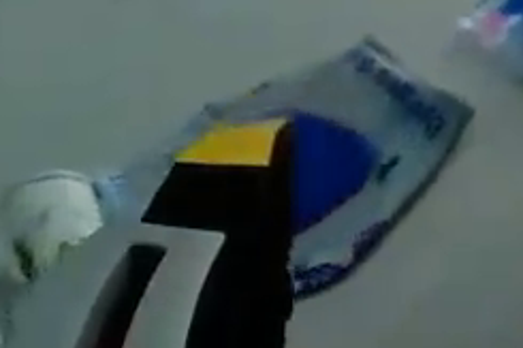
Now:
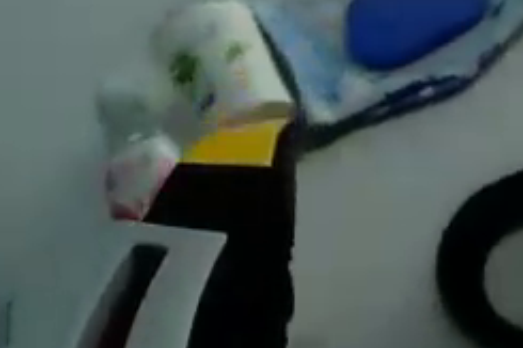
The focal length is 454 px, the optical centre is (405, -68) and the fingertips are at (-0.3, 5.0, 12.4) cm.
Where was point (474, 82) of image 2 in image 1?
[356, 267]
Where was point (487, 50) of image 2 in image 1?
[369, 228]
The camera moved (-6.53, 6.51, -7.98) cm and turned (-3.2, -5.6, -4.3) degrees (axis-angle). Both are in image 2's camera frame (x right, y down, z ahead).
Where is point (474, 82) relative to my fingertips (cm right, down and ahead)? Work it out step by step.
Same point in image 1: (356, 267)
Lens distortion: too large to triangulate
Depth ~ 28.1 cm
Right of the camera ~ 4.5 cm
Down from the camera ~ 9.7 cm
From the fingertips = (right, down, depth) - fingertips = (4.5, 9.7, 28.1) - (-0.3, 5.0, 12.4) = (4.8, 4.7, 15.7) cm
If I closed now, would that point be between the fingertips? no
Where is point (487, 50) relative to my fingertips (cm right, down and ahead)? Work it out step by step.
Same point in image 1: (369, 228)
Lens distortion: too large to triangulate
Depth ~ 29.2 cm
Right of the camera ~ 5.5 cm
Down from the camera ~ 7.8 cm
From the fingertips = (right, down, depth) - fingertips = (5.5, 7.8, 29.2) - (-0.3, 5.0, 12.4) = (5.8, 2.8, 16.8) cm
If I closed now, would that point be between the fingertips? no
